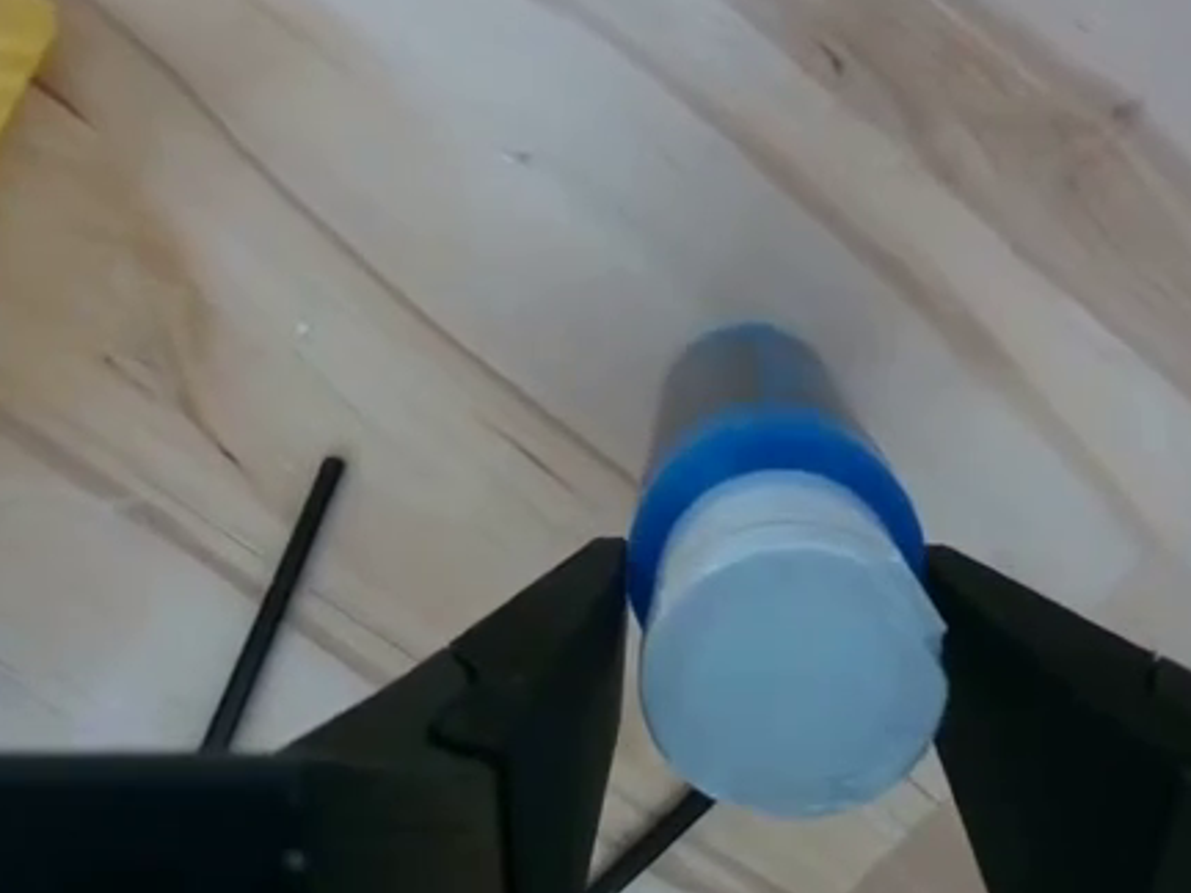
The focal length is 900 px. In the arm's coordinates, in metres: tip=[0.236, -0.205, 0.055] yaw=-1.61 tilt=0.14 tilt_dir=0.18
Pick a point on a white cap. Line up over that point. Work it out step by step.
White cap: pixel (792, 635)
Spot straight below the gripper: (772, 576)
Offset right in the picture ≈ 0.000 m
Offset up in the picture ≈ 0.007 m (as if seen from straight overhead; perspective puts the point's pixel below the landing spot)
Picture right, in the arm's axes = (cos(yaw), sin(yaw)) = (cos(-1.61), sin(-1.61)) = (-0.039, -0.999)
Picture up, in the arm's axes = (-sin(yaw), cos(yaw)) = (0.999, -0.039)
Move = offset right * picture right + offset up * picture up = 0.000 * (-0.039, -0.999) + 0.007 * (0.999, -0.039) = (0.007, 0.000) m
Target = tip + move = (0.236, -0.205) + (0.007, 0.000) = (0.243, -0.205) m
Distance to move = sqrt(0.007^2 + 0.000^2) = 0.007 m
Lined up already (within 0.02 m)? 0.007 < 0.02, so yes
